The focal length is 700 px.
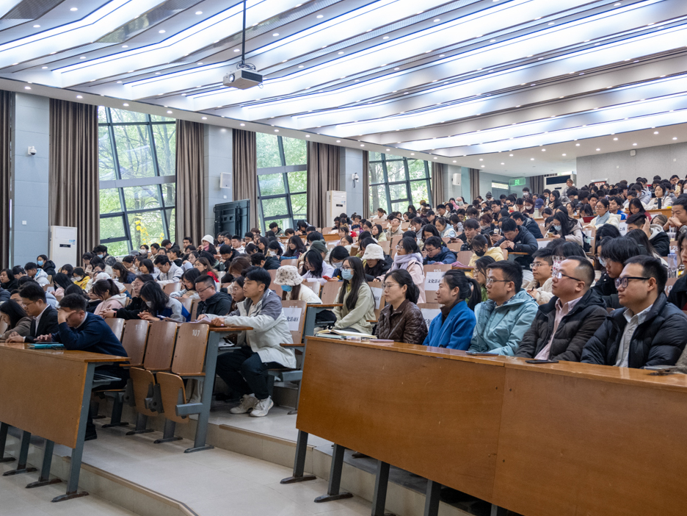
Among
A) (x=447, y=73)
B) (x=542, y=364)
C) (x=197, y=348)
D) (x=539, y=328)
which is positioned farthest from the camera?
(x=447, y=73)

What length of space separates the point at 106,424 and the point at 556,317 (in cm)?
383

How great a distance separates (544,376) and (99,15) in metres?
9.24

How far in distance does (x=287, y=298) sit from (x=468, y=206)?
887cm

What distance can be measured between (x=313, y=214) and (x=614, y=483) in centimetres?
1631

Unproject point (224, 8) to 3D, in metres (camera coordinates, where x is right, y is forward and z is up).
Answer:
(-1.55, 9.16, 3.27)

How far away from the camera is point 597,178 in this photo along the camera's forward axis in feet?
62.3

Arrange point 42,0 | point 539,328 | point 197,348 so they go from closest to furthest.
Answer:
point 539,328 → point 197,348 → point 42,0

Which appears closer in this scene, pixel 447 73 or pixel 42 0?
pixel 42 0

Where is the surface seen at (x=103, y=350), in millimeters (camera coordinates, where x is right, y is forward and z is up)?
(-1646, 5045, -635)

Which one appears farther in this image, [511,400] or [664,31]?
[664,31]

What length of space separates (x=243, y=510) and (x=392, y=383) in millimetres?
985

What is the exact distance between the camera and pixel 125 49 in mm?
11054

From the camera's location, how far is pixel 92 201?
14323 mm

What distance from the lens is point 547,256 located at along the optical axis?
12.0 ft

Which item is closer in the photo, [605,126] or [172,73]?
[172,73]

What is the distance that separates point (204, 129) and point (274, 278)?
9890 millimetres

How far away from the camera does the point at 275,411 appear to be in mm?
5059

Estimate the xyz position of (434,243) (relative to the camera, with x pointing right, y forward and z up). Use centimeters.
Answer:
(92, 701, 15)

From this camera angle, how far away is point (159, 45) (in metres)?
11.0

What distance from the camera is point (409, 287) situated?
4059 millimetres

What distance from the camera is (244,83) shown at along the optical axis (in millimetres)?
8653

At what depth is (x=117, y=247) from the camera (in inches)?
598
